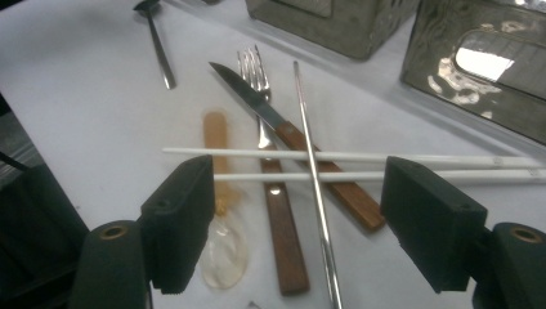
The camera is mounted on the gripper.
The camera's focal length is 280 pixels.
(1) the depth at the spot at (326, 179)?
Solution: 17.4 centimetres
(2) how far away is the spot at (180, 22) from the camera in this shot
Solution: 32.7 centimetres
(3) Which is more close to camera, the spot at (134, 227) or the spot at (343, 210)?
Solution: the spot at (134, 227)
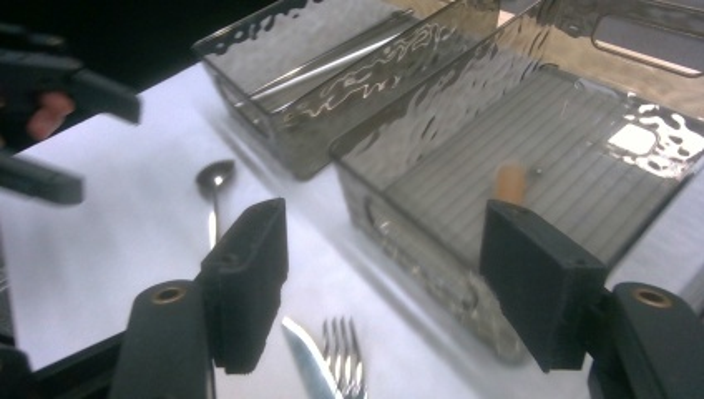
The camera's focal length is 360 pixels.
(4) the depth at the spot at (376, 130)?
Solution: 24.3 centimetres
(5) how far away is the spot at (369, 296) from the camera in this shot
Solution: 24.1 centimetres
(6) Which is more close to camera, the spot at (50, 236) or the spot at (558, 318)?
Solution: the spot at (558, 318)
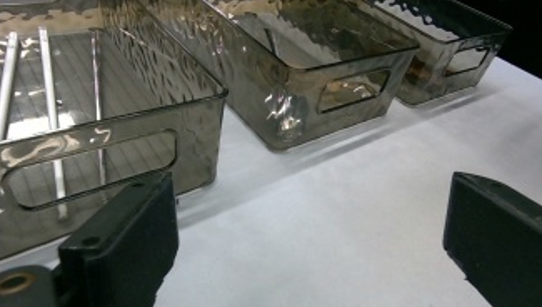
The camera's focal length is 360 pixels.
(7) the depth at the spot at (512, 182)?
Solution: 32.1 centimetres
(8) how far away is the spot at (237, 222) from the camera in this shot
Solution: 23.9 centimetres
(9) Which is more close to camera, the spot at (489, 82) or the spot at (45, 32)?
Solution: the spot at (45, 32)
